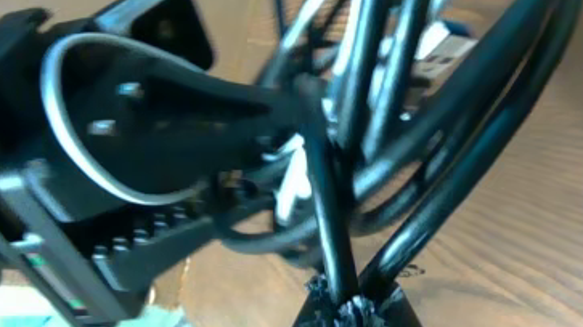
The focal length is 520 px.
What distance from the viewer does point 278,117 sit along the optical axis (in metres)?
0.16

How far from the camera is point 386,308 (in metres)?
0.08

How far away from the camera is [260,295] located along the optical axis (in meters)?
0.62

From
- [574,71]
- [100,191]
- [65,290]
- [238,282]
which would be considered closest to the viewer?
[100,191]

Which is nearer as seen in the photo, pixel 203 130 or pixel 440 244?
pixel 203 130

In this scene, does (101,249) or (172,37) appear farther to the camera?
(172,37)

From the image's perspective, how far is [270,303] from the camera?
0.59 metres

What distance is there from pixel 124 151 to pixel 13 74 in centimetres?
4.3

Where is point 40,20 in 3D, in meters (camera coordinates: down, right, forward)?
(-0.048, -0.083, 0.180)

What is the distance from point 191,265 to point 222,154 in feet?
2.57

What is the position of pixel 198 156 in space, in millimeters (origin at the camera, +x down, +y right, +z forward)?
(-2, -26, 151)

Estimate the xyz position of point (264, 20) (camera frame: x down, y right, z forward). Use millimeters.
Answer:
(-229, -42, 829)

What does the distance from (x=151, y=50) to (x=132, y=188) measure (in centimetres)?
5.8

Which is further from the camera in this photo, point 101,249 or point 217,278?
point 217,278

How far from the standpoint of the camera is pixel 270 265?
615 millimetres

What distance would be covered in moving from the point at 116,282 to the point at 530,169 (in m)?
0.24

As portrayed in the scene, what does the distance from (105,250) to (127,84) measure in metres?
0.05

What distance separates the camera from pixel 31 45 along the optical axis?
16.7 cm

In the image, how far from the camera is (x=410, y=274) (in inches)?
15.08

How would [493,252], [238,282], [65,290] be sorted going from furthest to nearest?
[238,282], [493,252], [65,290]

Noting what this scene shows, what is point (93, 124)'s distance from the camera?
0.514 feet

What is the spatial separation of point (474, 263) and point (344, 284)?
26.8 cm

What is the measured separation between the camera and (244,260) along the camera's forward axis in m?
0.69
